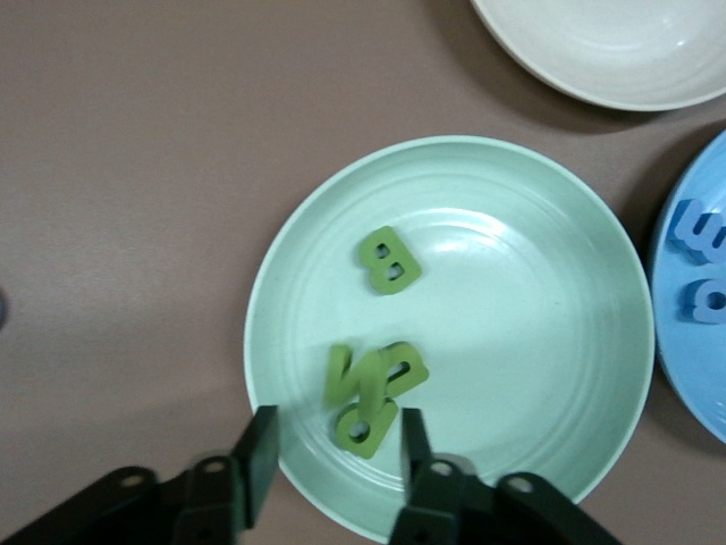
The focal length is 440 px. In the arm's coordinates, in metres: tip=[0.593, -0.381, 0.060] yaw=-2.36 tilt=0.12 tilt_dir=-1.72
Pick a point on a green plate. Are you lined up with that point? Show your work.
Green plate: at (525, 315)
Spot straight below the gripper: (335, 401)
Error right in the picture ~ 0.102 m
Error up in the picture ~ 0.039 m
Picture right, in the arm's axes = (cos(yaw), sin(yaw)) = (cos(-2.36), sin(-2.36)) = (-0.710, -0.704)
Picture up, in the arm's axes = (-sin(yaw), cos(yaw)) = (0.704, -0.710)
Move = error right * picture right + error up * picture up = 0.102 * (-0.710, -0.704) + 0.039 * (0.704, -0.710) = (-0.045, -0.099) m
Target = tip + move = (0.593, -0.381) + (-0.045, -0.099) = (0.548, -0.480) m
Distance to move = sqrt((-0.045)**2 + (-0.099)**2) = 0.109 m
Lined up (within 0.02 m)? 0.109 >= 0.02, so no
